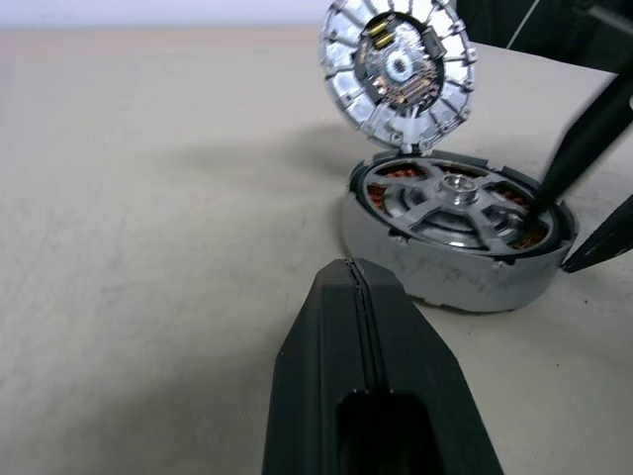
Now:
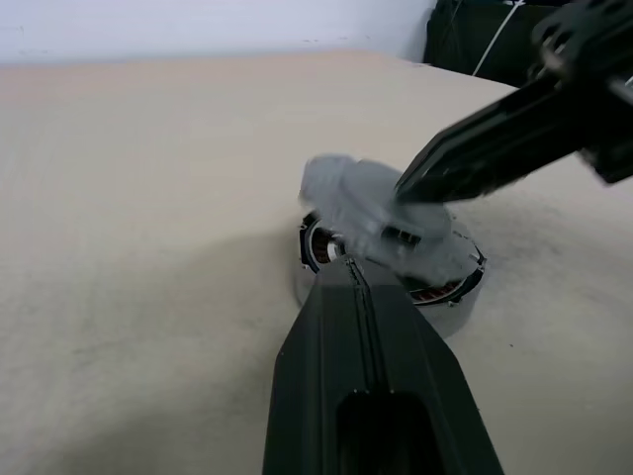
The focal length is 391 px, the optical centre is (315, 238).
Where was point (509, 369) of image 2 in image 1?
[585, 326]
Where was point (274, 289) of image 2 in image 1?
[316, 235]
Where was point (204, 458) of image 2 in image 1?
[250, 402]
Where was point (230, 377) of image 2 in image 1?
[274, 320]
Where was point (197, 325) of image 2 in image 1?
[234, 267]
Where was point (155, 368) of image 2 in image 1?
[191, 308]
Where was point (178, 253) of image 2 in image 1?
[210, 197]
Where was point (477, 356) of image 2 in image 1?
[546, 311]
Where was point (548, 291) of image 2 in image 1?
hidden
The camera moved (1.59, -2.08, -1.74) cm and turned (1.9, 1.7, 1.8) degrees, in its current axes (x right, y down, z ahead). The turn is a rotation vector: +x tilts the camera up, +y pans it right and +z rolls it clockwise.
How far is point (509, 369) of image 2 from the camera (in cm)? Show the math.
Match in image 1: (585, 326)
Lens distortion: small
With the camera's turn undone = (585, 326) rotated by (-1.9, -1.7, -1.8) degrees = (573, 330)
Disparity in x = 573 - 509 = 64 px
Pixels from centre = 573 - 315 = 258 px
Depth = (focal length · move right - pixels from centre · move ahead) / disparity = (391 · 1.59 - 258 · (-1.74)) / 64 = (621.69 - (-448.92)) / 64 = 1070.61 / 64 = 16.7 cm
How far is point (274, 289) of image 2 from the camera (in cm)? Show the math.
Match in image 1: (316, 235)
Lens distortion: small
With the camera's turn undone = (316, 235) rotated by (-1.9, -1.7, -1.8) degrees = (305, 248)
Disparity in y = 248 - 289 = -41 px
Pixels from centre = 248 - 238 = 10 px
Depth = (focal length · move down - pixels from centre · move ahead) / disparity = (391 · (-2.08) - 10 · (-1.74)) / (-41) = (-813.28 - (-17.4)) / (-41) = -795.88 / (-41) = 19.4 cm
